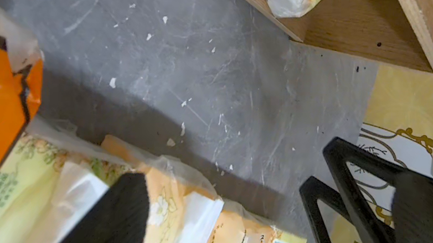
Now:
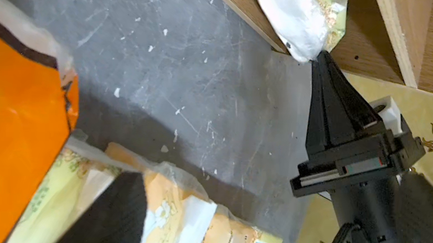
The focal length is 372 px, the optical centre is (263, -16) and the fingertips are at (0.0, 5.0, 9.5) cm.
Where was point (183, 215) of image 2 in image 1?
[184, 212]
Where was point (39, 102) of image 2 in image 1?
out of view
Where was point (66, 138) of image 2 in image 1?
[23, 127]
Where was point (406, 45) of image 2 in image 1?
[426, 25]
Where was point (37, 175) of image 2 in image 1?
out of view
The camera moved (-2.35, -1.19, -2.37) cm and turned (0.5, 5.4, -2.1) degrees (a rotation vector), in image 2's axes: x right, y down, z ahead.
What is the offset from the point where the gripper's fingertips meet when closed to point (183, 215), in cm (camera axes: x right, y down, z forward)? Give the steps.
Same point in image 1: (184, 212)
Lens distortion: small
Without the rotation = (184, 212) rotated by (-0.5, -5.4, 2.1) degrees = (137, 219)
Disparity in x = 137 - 183 = -46 px
Pixels from centre = 137 - 263 = -126 px
Depth = (focal length * move right - pixels from centre * move ahead) / disparity = (372 * (-2.35) - (-126) * (-2.37)) / (-46) = (-874.2 - 298.62) / (-46) = -1172.82 / (-46) = 25.5 cm
Right of the camera ≈ -5.5 cm
Down from the camera ≈ 14.9 cm
Offset = (right, down, depth) - fingertips = (-5.5, 14.9, 25.5) - (0.0, 5.0, 9.5) = (-5.5, 9.9, 16.0) cm
Between the fingers? no
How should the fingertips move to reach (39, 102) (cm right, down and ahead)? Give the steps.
Same point in image 1: out of view, so can't triangulate
Depth ≈ 14.1 cm
Right of the camera ≈ -8.5 cm
Down from the camera ≈ 4.2 cm
Offset = (right, down, depth) - fingertips = (-8.5, 4.2, 14.1) - (0.0, 5.0, 9.5) = (-8.5, -0.8, 4.6) cm
Between the fingers? no
